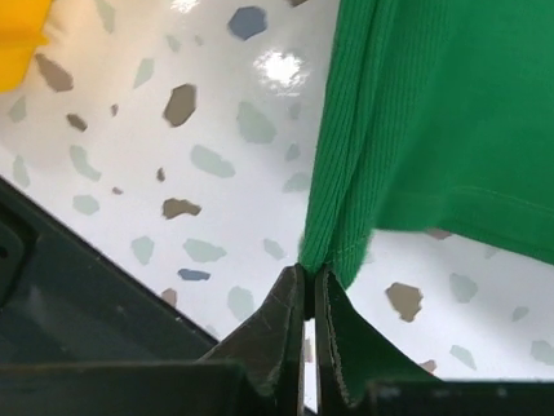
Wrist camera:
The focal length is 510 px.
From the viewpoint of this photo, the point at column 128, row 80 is 0.22 meters away.
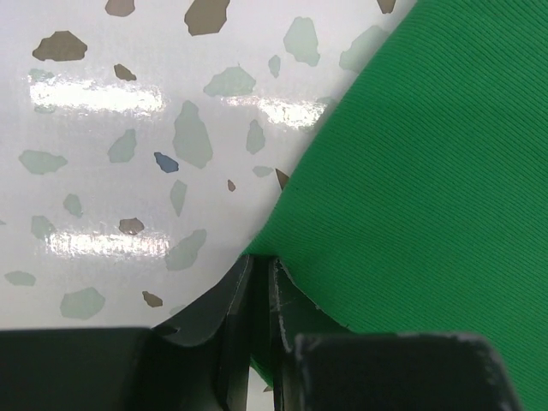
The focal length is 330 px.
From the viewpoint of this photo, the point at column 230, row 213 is 0.15 meters away.
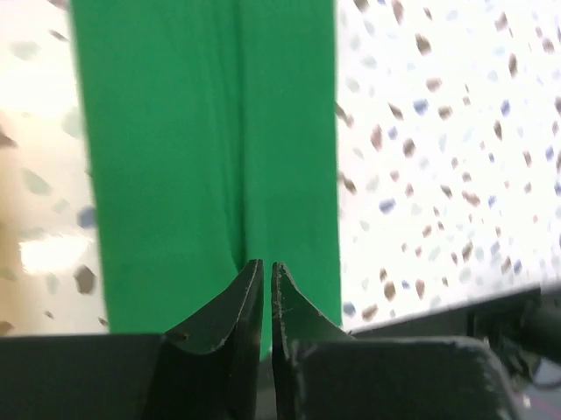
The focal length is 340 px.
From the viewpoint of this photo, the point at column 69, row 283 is 0.24 meters away.
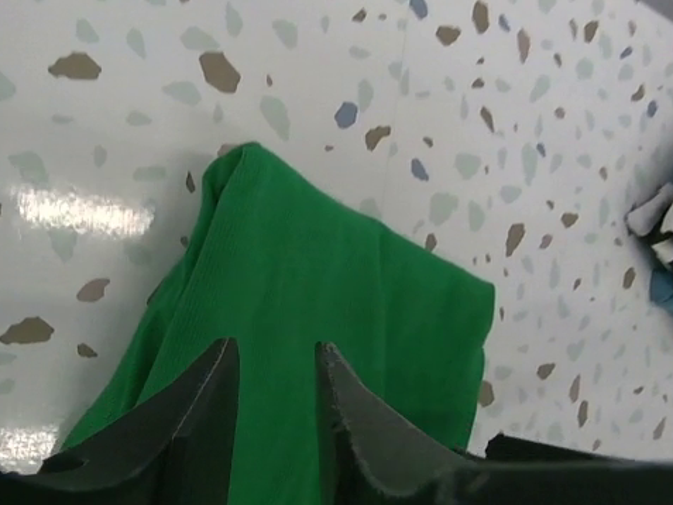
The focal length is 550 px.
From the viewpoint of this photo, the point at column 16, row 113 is 0.20 meters away.
